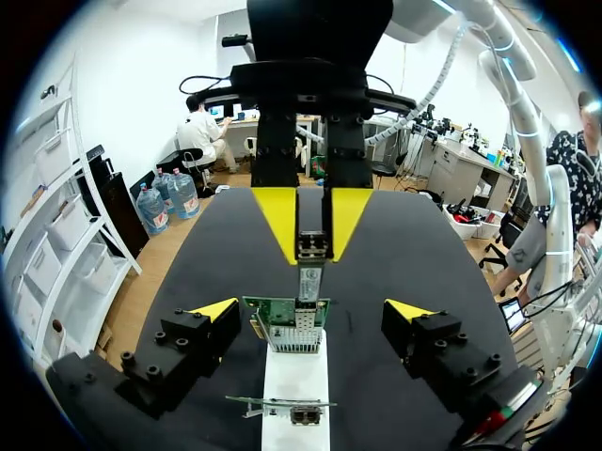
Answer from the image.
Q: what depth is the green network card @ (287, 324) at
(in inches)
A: 6.4 in
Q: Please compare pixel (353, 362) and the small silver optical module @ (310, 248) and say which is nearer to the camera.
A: the small silver optical module @ (310, 248)
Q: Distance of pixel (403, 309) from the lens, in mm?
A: 87 mm
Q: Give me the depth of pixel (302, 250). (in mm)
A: 110 mm
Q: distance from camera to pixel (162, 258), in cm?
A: 126.7 cm
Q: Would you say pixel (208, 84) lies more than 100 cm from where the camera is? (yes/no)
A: yes
